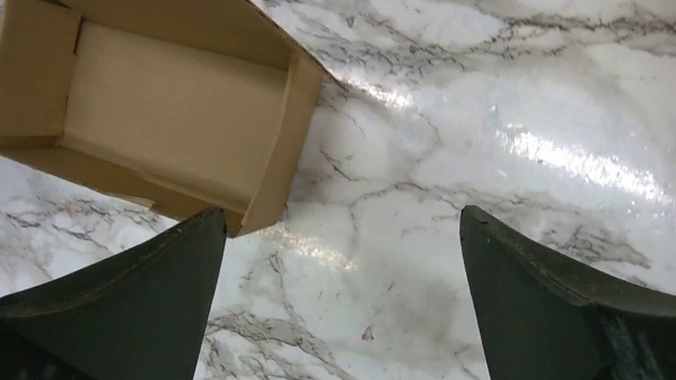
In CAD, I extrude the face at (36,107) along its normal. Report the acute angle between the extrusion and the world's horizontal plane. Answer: 1°.
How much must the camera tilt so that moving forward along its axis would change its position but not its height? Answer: 74°.
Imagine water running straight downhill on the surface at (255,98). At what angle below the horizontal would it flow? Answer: 1°.
